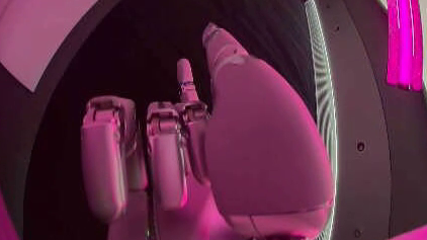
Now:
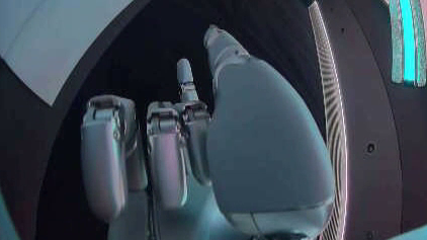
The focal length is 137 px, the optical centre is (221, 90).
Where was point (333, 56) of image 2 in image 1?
[327, 54]
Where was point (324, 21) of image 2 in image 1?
[320, 19]
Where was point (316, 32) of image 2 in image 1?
[311, 29]
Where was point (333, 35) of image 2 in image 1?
[328, 34]
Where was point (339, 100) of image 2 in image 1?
[331, 99]
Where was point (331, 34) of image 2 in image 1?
[326, 32]
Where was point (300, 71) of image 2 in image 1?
[293, 66]
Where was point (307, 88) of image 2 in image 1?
[299, 83]
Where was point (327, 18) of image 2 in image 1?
[323, 16]
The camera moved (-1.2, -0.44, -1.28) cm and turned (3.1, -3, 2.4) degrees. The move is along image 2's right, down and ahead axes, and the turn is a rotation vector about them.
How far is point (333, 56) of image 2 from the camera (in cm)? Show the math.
Same point in image 1: (327, 54)
Lens distortion: too large to triangulate
Depth ~ 139.2 cm
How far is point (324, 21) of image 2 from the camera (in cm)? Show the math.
Same point in image 1: (320, 19)
Lens distortion: too large to triangulate
Depth ~ 169.9 cm
